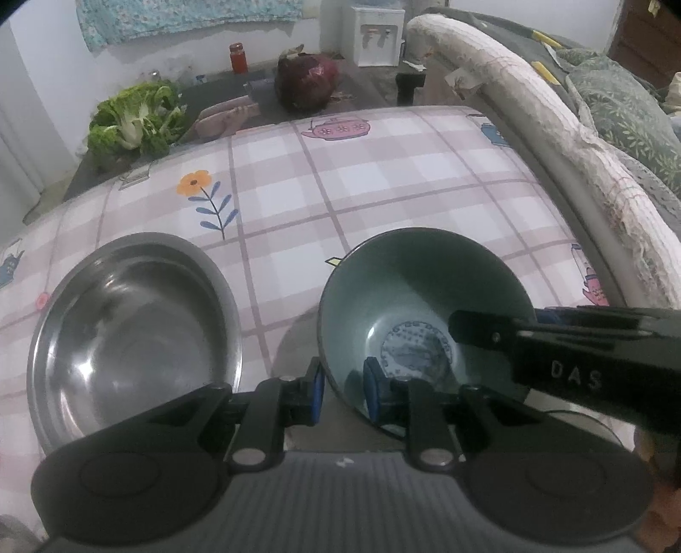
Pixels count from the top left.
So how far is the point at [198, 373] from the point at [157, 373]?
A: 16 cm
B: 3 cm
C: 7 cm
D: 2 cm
B
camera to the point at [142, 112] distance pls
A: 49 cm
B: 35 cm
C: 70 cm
B
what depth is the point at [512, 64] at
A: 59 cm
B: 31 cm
B
